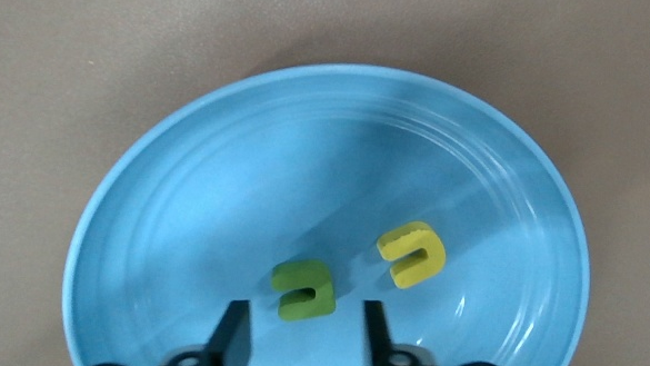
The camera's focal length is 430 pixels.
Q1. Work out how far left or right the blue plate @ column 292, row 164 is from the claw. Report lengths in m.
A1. Left: 0.005 m.

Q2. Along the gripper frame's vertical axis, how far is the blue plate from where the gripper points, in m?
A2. Up: 0.061 m.

